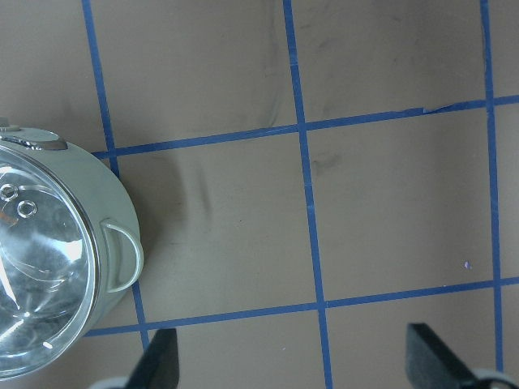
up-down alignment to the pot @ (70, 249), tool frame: Down by 1.3 in
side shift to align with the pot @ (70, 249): Left by 9.5 in
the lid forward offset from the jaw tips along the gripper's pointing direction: 11.1 in
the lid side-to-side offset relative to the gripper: Left by 10.5 in
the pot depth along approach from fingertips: 11.3 in
